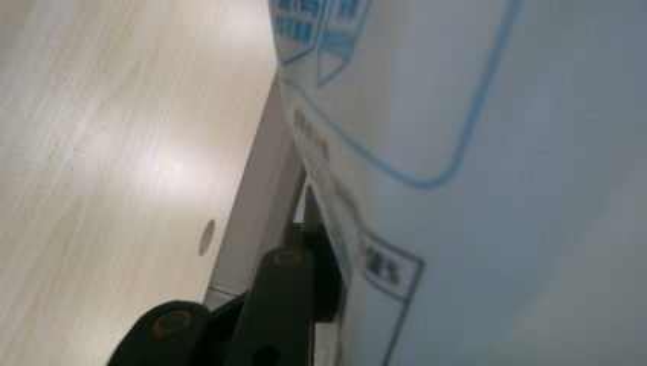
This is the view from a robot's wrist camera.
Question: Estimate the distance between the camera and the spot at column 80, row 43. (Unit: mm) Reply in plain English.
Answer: Roughly 148 mm.

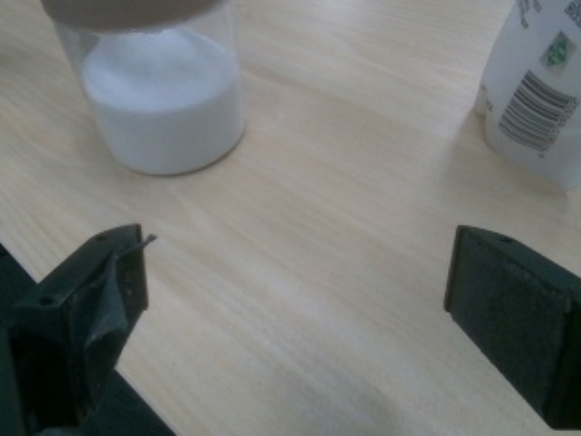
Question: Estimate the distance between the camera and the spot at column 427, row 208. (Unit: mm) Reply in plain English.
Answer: Roughly 188 mm.

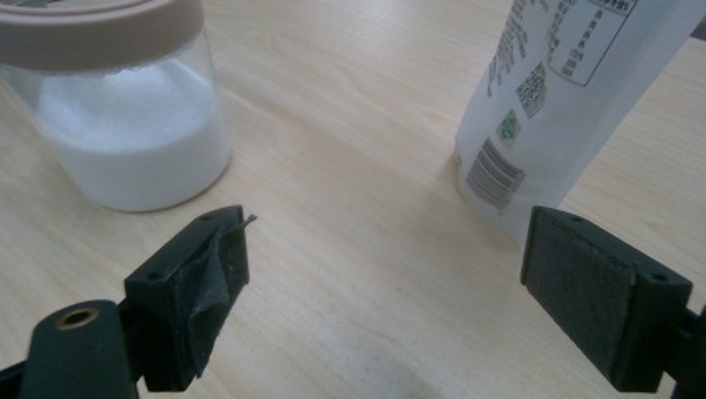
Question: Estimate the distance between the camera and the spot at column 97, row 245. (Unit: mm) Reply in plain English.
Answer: Roughly 165 mm.

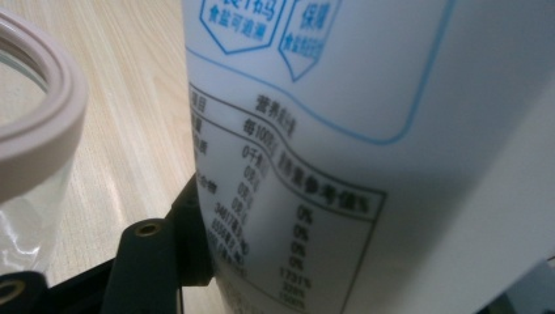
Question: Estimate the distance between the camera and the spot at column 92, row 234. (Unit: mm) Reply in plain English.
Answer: Roughly 148 mm.

